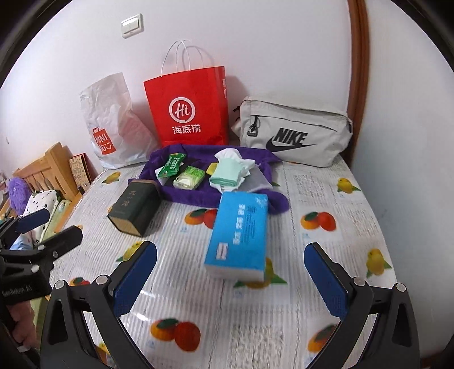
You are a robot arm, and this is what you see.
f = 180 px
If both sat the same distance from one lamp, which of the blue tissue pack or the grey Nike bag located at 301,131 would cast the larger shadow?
the grey Nike bag

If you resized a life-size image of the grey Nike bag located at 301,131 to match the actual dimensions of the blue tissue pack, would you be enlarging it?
no

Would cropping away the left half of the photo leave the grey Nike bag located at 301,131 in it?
yes

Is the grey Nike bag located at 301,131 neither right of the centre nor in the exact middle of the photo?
no

